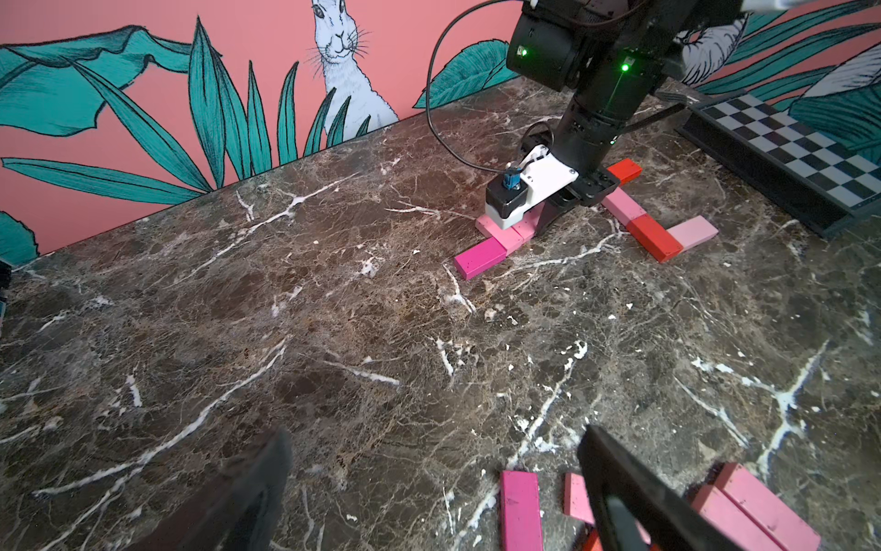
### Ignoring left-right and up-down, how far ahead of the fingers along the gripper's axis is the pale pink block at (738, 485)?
3.5 inches

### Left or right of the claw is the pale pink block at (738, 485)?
right

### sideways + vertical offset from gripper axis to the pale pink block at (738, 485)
9.9 inches right, 7.0 inches down

